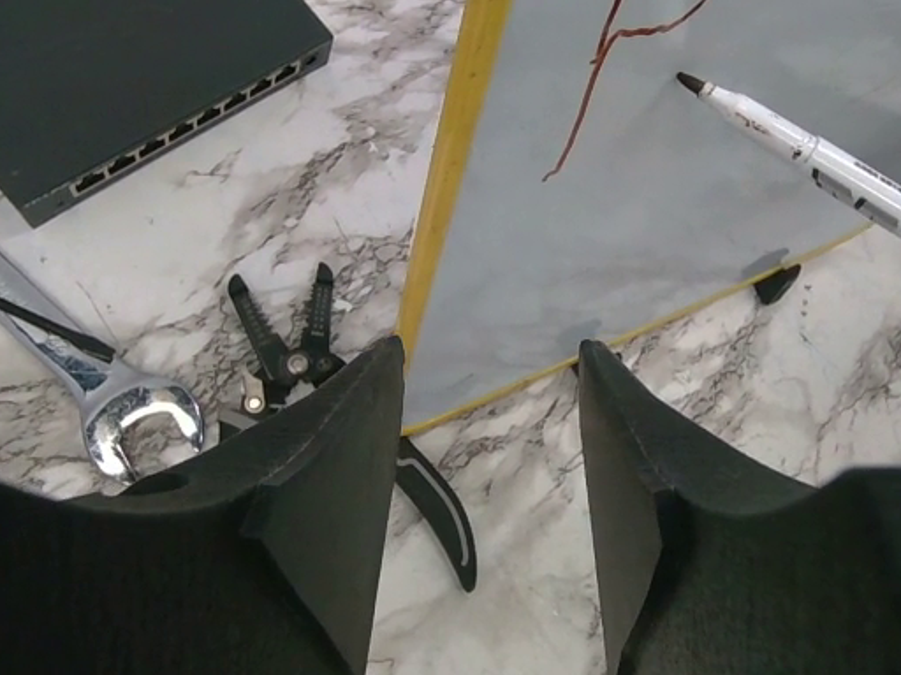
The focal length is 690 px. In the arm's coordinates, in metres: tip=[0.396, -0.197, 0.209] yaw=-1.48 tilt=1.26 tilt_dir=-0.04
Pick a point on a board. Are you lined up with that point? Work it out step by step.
Board: pixel (893, 0)
Spot straight below the gripper: (352, 447)
Gap right in the image: about 0.106 m
Gap up in the image: about 0.103 m
Image right, in the arm's axes = (cos(yaw), sin(yaw)) = (cos(-1.48), sin(-1.48)) = (0.091, -0.996)
Image up, in the arm's axes = (-sin(yaw), cos(yaw)) = (0.996, 0.091)
Move = gap right * image right + gap up * image up = 0.106 * (0.091, -0.996) + 0.103 * (0.996, 0.091) = (0.112, -0.096) m
New position = tip + move = (0.396, -0.197) + (0.112, -0.096) = (0.508, -0.293) m
Distance to move = sqrt(0.112^2 + (-0.096)^2) = 0.148 m
Lined up (within 0.02 m)? 0.148 >= 0.02, so no
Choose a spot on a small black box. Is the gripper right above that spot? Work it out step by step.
Small black box: pixel (118, 36)
Spot straight below the gripper: (352, 447)
Gap right in the image: about -0.122 m
Gap up in the image: about 0.170 m
Image right, in the arm's axes = (cos(yaw), sin(yaw)) = (cos(-1.48), sin(-1.48)) = (0.091, -0.996)
Image up, in the arm's axes = (-sin(yaw), cos(yaw)) = (0.996, 0.091)
Move = gap right * image right + gap up * image up = -0.122 * (0.091, -0.996) + 0.170 * (0.996, 0.091) = (0.158, 0.137) m
New position = tip + move = (0.396, -0.197) + (0.158, 0.137) = (0.554, -0.060) m
Distance to move = sqrt(0.158^2 + 0.137^2) = 0.209 m
Lined up (within 0.02 m)? 0.209 >= 0.02, so no
